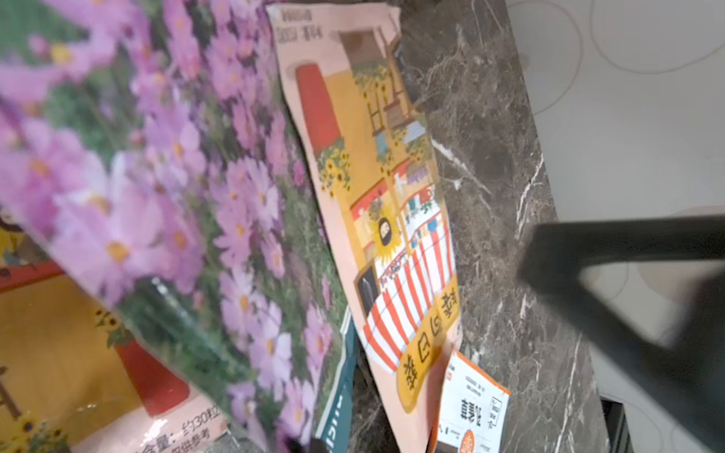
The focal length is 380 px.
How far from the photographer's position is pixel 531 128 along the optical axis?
0.37m

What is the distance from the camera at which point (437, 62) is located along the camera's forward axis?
26.0 cm

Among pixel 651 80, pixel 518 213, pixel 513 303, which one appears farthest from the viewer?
pixel 651 80

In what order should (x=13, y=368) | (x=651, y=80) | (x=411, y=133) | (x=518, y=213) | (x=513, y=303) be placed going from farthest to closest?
(x=651, y=80) > (x=518, y=213) > (x=513, y=303) > (x=411, y=133) > (x=13, y=368)

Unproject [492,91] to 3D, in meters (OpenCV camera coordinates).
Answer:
(0.096, -0.097, 0.319)

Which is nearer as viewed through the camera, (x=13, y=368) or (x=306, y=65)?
(x=13, y=368)

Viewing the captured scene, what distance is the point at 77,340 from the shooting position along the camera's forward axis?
91mm

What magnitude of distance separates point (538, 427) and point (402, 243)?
0.741ft

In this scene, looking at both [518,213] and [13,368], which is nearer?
[13,368]

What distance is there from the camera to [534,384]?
0.33 metres

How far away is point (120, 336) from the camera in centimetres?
10.0

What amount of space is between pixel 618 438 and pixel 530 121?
1.258 ft

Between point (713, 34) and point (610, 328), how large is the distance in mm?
366

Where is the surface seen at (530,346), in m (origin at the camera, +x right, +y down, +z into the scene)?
(0.132, 0.092, 0.330)

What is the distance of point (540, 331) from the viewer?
347 millimetres

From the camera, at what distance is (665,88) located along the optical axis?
0.39 m

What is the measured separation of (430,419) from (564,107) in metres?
0.34

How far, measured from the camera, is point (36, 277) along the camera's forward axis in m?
0.09

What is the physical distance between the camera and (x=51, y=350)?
8.6 centimetres

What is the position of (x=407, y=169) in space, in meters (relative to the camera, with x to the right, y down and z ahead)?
(0.022, -0.028, 0.210)

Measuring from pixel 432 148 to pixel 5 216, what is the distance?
0.21m

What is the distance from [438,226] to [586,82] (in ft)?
0.91

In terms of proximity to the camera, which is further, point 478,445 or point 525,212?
point 525,212
